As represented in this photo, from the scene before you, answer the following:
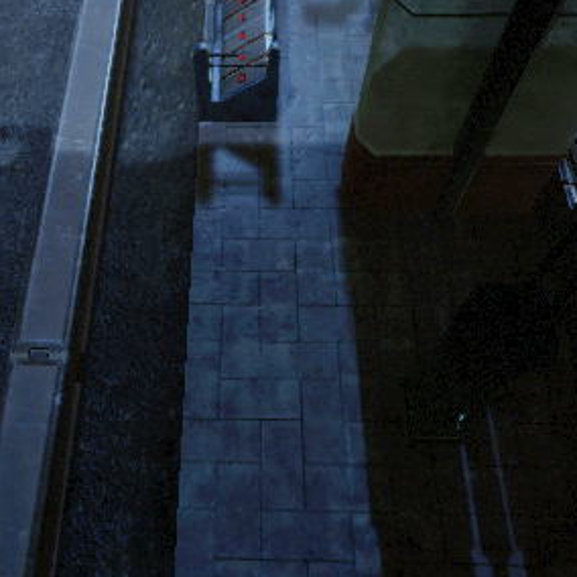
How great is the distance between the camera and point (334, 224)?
7702 millimetres

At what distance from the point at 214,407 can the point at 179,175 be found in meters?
3.29

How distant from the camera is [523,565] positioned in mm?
6298

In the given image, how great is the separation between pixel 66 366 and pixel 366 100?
4.30 metres

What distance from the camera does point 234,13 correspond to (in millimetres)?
8543

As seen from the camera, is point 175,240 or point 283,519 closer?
point 283,519

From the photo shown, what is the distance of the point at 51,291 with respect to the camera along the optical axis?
24.6ft

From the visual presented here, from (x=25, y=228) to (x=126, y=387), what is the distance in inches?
112

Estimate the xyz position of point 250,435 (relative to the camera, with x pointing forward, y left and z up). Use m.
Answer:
(6.60, 0.41, -1.42)

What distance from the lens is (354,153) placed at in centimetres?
696

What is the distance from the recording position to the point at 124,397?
7.54 meters

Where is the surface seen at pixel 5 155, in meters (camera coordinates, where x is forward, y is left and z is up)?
(9.16, 4.25, 2.00)

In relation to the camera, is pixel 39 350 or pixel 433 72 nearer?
pixel 433 72

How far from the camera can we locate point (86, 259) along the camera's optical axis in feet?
25.7

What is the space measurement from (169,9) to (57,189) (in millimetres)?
4127

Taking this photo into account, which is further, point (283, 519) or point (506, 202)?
point (506, 202)

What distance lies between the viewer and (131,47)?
1016 centimetres

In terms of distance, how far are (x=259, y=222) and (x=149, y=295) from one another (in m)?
1.66

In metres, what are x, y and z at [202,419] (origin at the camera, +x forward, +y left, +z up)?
(6.63, 0.90, -1.28)

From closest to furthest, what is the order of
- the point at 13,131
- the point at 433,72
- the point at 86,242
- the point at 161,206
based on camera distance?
the point at 433,72
the point at 86,242
the point at 161,206
the point at 13,131

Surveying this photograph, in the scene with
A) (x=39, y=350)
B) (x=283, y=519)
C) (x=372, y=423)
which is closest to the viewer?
(x=283, y=519)

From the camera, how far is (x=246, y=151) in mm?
8091

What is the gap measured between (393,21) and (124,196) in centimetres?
486
